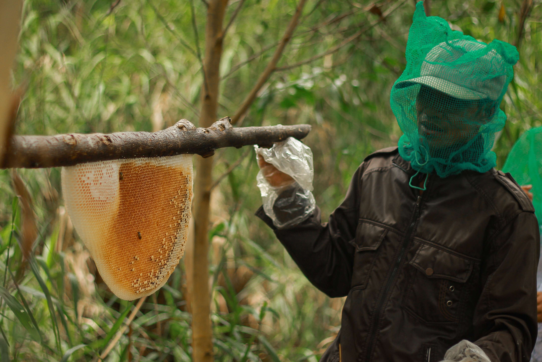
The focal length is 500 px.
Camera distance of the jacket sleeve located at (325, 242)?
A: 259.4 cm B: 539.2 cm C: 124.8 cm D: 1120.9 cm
C
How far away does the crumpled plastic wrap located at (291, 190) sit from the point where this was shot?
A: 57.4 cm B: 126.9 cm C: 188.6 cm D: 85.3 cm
B
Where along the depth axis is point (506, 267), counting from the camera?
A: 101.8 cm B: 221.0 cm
A
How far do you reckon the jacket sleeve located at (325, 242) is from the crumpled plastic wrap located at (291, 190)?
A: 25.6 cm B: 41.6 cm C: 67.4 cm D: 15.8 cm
D
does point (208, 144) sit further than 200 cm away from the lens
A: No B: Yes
A
